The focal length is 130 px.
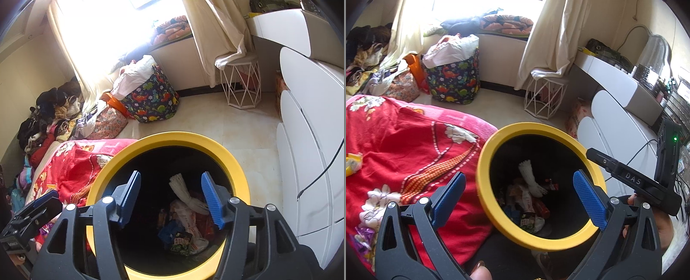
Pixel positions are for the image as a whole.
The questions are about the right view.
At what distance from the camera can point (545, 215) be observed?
0.351 metres

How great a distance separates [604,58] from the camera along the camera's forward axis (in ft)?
2.714

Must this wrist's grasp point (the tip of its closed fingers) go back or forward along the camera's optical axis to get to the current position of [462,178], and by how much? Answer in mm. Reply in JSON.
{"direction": "back", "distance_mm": 28}

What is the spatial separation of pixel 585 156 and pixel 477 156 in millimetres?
249

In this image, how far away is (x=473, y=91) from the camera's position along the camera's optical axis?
3.811 feet

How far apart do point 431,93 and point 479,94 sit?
1.724 feet

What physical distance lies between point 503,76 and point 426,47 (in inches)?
40.95

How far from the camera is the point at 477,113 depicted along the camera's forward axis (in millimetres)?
1130

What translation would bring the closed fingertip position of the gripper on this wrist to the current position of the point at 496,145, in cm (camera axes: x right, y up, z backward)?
(-3.8, 2.0, -10.6)

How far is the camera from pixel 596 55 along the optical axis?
858 mm

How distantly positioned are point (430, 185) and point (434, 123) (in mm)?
138

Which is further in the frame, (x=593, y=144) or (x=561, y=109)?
(x=561, y=109)

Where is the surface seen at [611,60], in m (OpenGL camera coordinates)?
(0.837, 0.691, -0.813)

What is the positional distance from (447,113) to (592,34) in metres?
1.457

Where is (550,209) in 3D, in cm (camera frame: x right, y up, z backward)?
(10.3, -23.0, -36.7)

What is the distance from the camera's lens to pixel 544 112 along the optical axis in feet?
4.319

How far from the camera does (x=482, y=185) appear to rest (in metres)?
0.167

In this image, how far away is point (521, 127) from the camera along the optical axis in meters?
0.290

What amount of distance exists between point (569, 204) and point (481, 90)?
140.6 centimetres

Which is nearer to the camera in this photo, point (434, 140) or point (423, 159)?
point (423, 159)

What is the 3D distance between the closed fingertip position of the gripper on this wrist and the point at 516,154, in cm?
19.3

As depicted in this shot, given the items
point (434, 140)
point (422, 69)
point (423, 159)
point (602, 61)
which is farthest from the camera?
point (422, 69)

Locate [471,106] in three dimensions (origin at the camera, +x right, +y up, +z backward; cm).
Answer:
(-43.7, 29.7, -118.0)

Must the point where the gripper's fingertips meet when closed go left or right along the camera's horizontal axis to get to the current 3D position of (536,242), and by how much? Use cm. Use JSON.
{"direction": "right", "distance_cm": 2.4}

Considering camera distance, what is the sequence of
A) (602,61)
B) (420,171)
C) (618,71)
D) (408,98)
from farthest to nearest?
(408,98) → (602,61) → (618,71) → (420,171)

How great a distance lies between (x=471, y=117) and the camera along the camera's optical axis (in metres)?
0.336

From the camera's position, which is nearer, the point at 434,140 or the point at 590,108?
the point at 434,140
